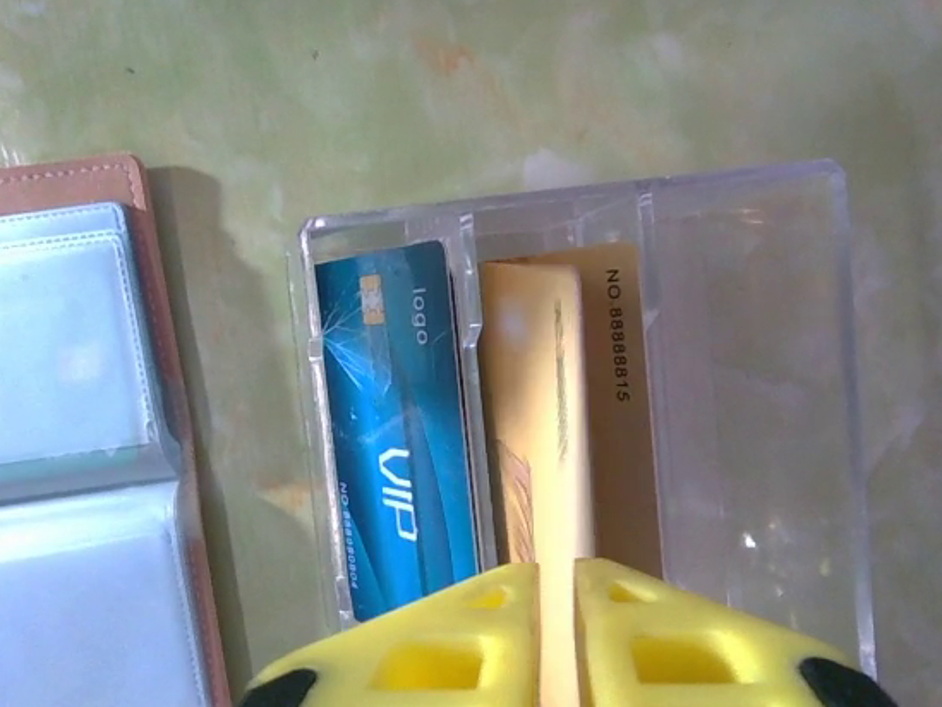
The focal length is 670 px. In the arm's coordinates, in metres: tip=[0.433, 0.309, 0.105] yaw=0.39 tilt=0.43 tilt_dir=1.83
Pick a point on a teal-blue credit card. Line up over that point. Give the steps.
Teal-blue credit card: at (395, 424)
Where the gripper would land: (547, 534)
Error right in the image ≈ -0.031 m
Error up in the image ≈ 0.016 m
Image right, in the arm's axes = (cos(yaw), sin(yaw)) = (cos(0.39), sin(0.39)) = (0.925, 0.380)
Image up, in the arm's axes = (-sin(yaw), cos(yaw)) = (-0.380, 0.925)
Move = error right · image right + error up · image up = -0.031 · (0.925, 0.380) + 0.016 · (-0.380, 0.925) = (-0.035, 0.003) m
Goal = tip + move = (0.433, 0.309) + (-0.035, 0.003) = (0.398, 0.312) m
Distance to move = √((-0.035)² + 0.003²) = 0.035 m
Lined up before moving (within 0.02 m)? 0.035 ≥ 0.02, so no
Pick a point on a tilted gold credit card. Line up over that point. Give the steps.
Tilted gold credit card: at (541, 416)
Where the gripper would land: (547, 534)
Error right in the image ≈ 0.000 m
Error up in the image ≈ 0.021 m
Image right, in the arm's axes = (cos(yaw), sin(yaw)) = (cos(0.39), sin(0.39)) = (0.925, 0.380)
Image up, in the arm's axes = (-sin(yaw), cos(yaw)) = (-0.380, 0.925)
Move = error right · image right + error up · image up = 0.000 · (0.925, 0.380) + 0.021 · (-0.380, 0.925) = (-0.008, 0.019) m
Goal = tip + move = (0.433, 0.309) + (-0.008, 0.019) = (0.425, 0.328) m
Distance to move = √((-0.008)² + 0.019²) = 0.021 m
Lined up before moving (within 0.02 m)? 0.021 ≥ 0.02, so no
